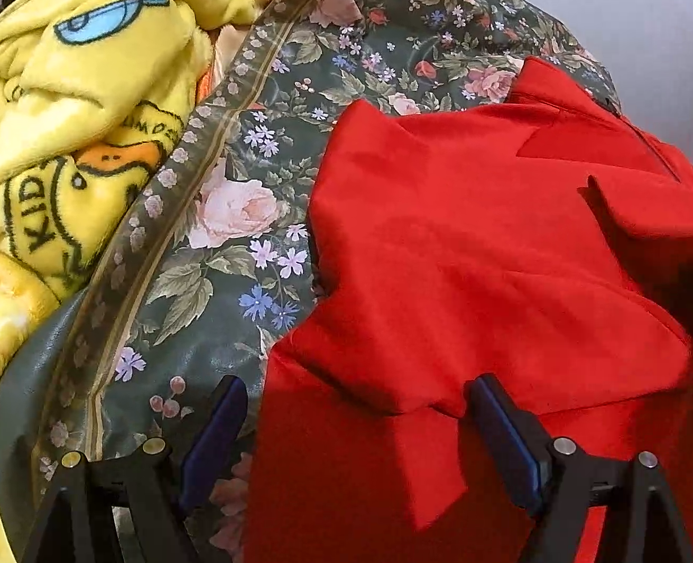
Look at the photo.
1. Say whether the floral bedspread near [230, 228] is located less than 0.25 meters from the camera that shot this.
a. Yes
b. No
a
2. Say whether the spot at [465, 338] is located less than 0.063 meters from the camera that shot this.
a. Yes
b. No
b
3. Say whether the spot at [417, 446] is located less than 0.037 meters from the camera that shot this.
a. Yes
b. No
b
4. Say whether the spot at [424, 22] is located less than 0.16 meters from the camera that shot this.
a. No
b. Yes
a
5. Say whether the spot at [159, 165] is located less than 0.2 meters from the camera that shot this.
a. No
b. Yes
b
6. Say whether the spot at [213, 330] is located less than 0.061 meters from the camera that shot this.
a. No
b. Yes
a
